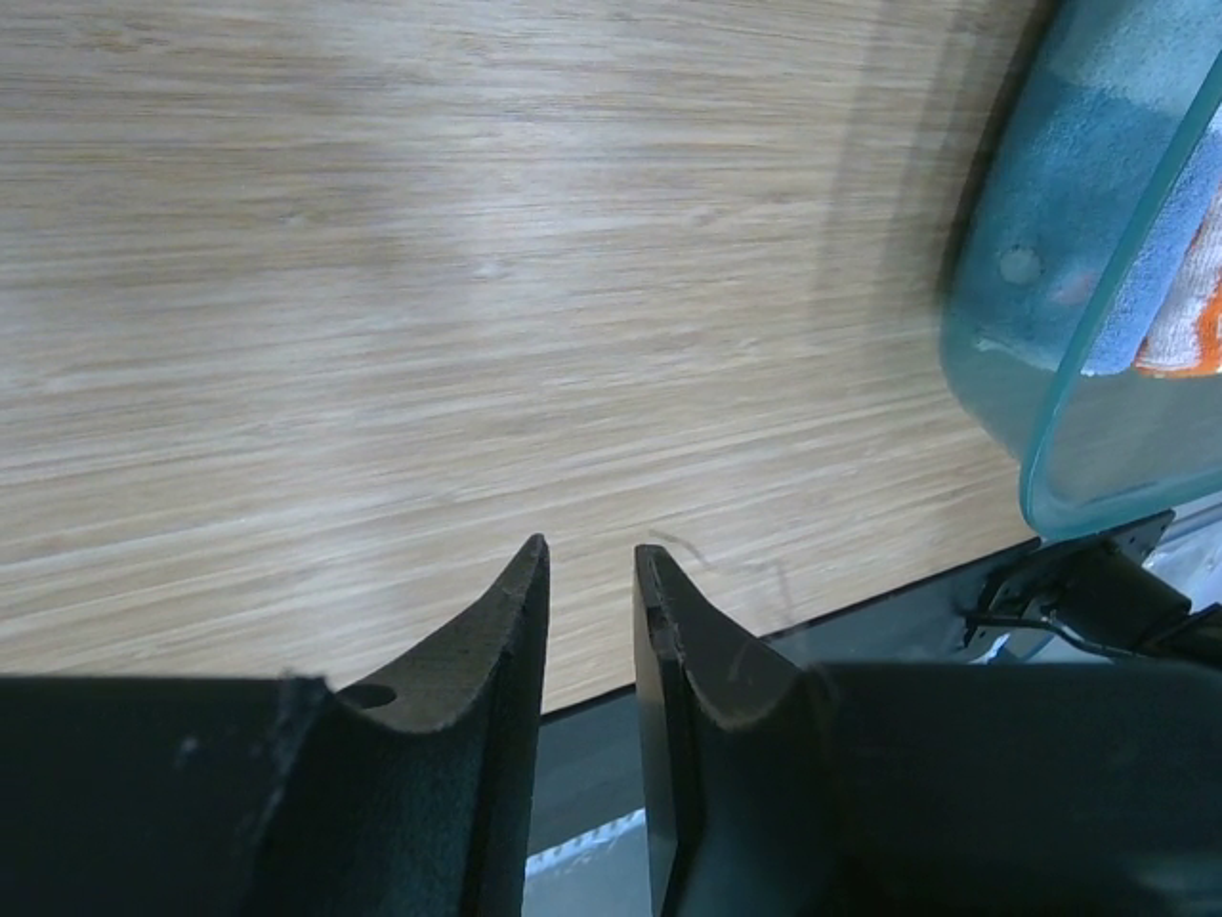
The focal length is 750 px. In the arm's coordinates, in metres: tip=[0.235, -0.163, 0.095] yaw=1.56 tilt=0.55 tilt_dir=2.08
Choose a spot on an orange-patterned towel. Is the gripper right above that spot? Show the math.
Orange-patterned towel: pixel (1180, 348)
Spot straight below the gripper: (455, 371)
Error right in the picture ~ 0.238 m
Error up in the picture ~ -0.015 m, ignoring height (the point only appears above the landing spot because of the viewpoint)
Picture right, in the arm's axes = (cos(yaw), sin(yaw)) = (cos(1.56), sin(1.56)) = (0.011, 1.000)
Picture up, in the arm's axes = (-sin(yaw), cos(yaw)) = (-1.000, 0.011)
Move = error right * picture right + error up * picture up = 0.238 * (0.011, 1.000) + (-0.015) * (-1.000, 0.011) = (0.018, 0.238) m
New position = tip + move = (0.235, -0.163) + (0.018, 0.238) = (0.253, 0.075) m
Length of the move = sqrt(0.018**2 + 0.238**2) = 0.239 m
Lined up (within 0.02 m)? 0.239 >= 0.02, so no
